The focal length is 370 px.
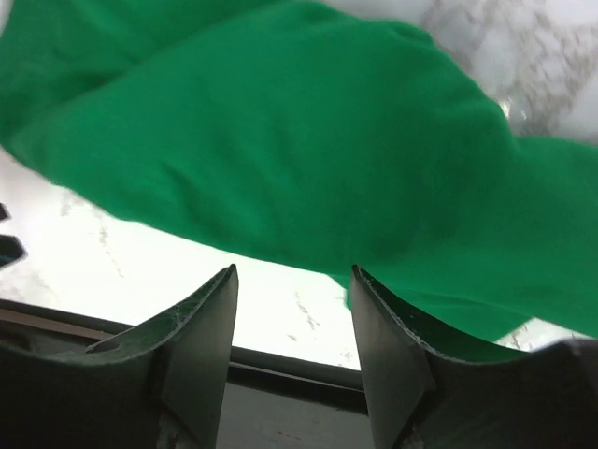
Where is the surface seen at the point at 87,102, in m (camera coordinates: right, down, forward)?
(-0.106, -0.062, 0.182)

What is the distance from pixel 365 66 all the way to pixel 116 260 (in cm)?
23.2

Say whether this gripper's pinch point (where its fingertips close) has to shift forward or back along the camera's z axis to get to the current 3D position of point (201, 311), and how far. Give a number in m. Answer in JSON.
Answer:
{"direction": "back", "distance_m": 0.051}

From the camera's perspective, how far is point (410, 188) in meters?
0.164

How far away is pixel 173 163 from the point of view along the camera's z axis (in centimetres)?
17.5

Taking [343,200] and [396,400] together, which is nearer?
[396,400]

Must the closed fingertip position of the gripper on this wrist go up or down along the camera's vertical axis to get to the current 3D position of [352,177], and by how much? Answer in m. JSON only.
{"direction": "up", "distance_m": 0.043}

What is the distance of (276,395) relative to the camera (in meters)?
0.268

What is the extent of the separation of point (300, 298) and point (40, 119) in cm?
18.2

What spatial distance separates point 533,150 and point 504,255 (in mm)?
46

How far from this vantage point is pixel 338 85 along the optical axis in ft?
0.515

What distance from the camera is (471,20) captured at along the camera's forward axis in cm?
15.0

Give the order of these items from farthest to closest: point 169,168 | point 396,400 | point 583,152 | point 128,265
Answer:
point 128,265, point 169,168, point 583,152, point 396,400

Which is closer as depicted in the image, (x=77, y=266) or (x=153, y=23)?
(x=153, y=23)

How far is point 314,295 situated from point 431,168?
107 mm

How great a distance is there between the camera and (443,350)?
2.72 inches

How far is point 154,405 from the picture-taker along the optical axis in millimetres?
65

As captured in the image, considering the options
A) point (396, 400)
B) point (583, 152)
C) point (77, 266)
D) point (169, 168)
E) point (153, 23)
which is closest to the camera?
point (396, 400)

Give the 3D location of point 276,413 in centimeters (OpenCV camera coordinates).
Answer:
(-1.6, 14.2, 27.4)

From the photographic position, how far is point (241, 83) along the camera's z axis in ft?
0.544

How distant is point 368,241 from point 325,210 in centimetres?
2.5

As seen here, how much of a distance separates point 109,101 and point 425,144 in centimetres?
15.0

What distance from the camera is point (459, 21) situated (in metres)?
0.152

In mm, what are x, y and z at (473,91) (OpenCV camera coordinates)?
(71, -54, 146)

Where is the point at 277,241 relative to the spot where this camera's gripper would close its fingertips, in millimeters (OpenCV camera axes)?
(-8, -12, 35)

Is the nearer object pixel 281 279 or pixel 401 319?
pixel 401 319

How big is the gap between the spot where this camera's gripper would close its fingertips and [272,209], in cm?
4.3
